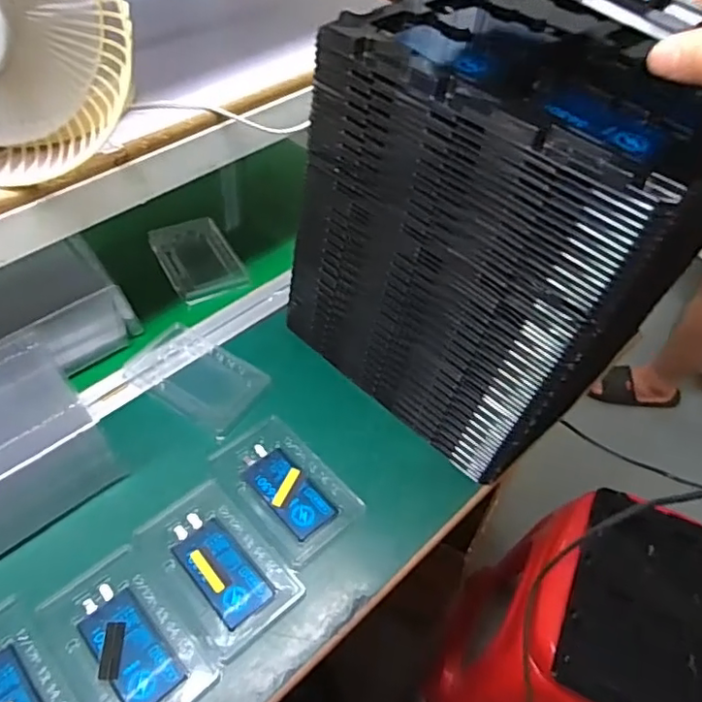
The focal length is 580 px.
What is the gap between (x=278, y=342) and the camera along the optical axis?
2.039ft

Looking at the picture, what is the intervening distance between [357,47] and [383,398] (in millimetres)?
308

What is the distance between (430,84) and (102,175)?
256mm

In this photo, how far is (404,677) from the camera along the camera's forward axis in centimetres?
105.6

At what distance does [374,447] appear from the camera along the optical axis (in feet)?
1.816

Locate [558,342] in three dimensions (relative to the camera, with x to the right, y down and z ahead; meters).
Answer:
(0.141, -0.005, 0.421)

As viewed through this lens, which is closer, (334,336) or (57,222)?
(57,222)

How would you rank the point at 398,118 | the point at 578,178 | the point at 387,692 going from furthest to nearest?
the point at 387,692, the point at 398,118, the point at 578,178

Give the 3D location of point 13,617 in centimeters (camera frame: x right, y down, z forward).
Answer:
(-25.5, 20.1, 41.0)

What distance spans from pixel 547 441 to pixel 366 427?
690 mm

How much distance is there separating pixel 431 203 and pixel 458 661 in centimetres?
81.6

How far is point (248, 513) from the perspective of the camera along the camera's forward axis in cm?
49.1

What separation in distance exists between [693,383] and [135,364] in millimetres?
1391

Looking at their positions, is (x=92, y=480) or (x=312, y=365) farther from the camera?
(x=312, y=365)

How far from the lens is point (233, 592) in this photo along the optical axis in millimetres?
445

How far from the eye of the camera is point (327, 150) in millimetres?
482

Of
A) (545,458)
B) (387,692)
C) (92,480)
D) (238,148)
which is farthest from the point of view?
(545,458)

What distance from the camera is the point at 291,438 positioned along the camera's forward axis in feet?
1.788

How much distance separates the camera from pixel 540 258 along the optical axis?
1.284 feet

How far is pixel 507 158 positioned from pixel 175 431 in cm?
36.2

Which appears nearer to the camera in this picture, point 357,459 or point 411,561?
point 411,561

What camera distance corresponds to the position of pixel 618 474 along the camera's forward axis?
1100 millimetres

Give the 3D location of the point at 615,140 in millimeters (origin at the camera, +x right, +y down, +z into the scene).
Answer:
(151, -121, 362)
